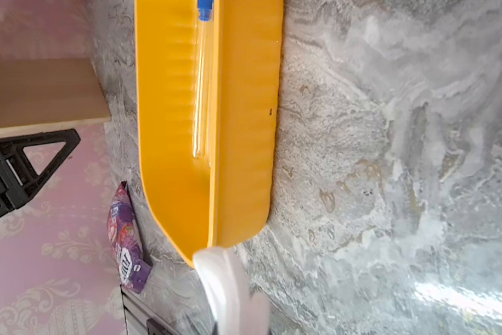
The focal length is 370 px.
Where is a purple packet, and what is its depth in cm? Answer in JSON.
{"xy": [134, 268], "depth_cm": 64.4}
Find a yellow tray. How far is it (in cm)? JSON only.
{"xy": [189, 189], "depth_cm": 40.3}
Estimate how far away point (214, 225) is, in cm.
26.4
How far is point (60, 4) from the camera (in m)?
0.859
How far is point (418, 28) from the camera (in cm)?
18.9
